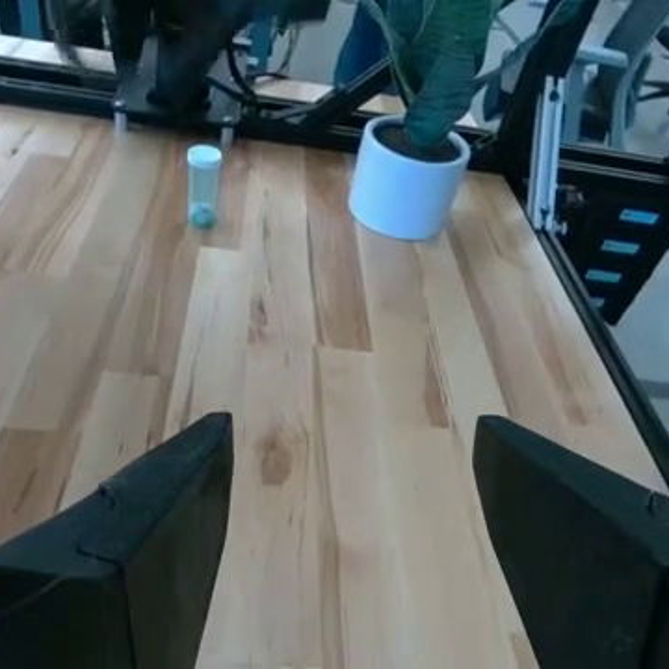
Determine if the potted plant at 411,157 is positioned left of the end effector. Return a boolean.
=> false
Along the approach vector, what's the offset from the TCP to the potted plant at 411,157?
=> 44.2 cm in the pointing direction.
